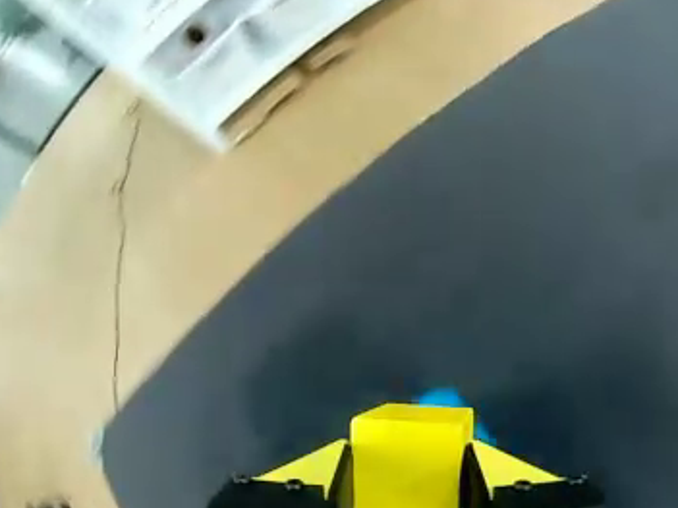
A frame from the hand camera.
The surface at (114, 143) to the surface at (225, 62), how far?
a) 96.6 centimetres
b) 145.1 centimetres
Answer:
a) 96.6 centimetres
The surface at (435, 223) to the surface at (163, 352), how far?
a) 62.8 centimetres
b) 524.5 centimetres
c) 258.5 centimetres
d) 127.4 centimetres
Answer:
d) 127.4 centimetres
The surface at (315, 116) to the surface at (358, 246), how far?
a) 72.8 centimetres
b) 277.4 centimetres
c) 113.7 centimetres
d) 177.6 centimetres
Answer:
c) 113.7 centimetres
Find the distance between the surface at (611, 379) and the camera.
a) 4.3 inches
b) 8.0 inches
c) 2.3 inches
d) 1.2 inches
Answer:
b) 8.0 inches
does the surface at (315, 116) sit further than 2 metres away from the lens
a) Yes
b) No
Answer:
b) No
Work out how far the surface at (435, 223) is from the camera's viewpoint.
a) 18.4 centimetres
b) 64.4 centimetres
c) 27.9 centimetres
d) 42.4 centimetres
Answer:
c) 27.9 centimetres
